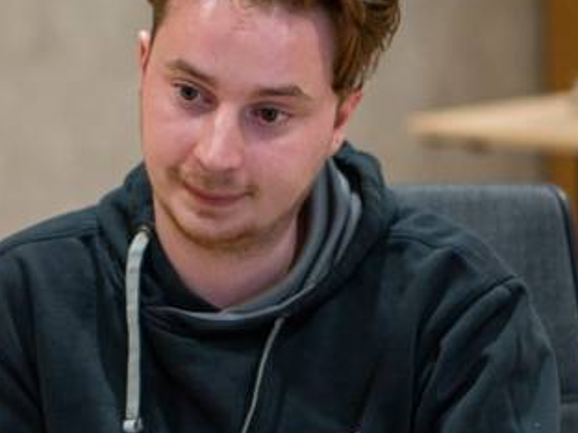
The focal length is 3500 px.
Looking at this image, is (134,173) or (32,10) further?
(32,10)

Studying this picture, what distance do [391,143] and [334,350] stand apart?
6954 millimetres

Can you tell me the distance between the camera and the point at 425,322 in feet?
9.91

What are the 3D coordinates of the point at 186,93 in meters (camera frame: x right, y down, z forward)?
(-0.09, -0.10, 2.96)

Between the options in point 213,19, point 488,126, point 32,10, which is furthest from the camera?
point 32,10

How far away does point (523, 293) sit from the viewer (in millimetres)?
3035

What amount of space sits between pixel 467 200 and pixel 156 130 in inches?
20.0

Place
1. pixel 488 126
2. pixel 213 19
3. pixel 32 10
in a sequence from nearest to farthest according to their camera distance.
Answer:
pixel 213 19 → pixel 488 126 → pixel 32 10

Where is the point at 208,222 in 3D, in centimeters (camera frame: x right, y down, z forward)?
(-7, 1, 298)

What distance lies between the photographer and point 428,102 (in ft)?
33.0

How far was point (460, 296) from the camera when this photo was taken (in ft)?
9.89

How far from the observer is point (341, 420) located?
2999 mm

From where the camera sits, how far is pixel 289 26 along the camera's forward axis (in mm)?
2910

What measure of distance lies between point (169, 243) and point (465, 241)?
260mm

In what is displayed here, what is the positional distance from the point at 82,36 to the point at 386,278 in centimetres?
613

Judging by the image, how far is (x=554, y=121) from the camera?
25.0 ft

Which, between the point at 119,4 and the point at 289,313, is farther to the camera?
the point at 119,4

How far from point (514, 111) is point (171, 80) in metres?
4.95

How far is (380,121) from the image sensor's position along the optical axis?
9.85 metres

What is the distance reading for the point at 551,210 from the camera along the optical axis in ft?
11.0

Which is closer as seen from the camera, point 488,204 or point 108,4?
point 488,204

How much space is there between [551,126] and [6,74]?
1964mm

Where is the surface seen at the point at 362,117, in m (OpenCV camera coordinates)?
(0.20, -0.27, 9.74)
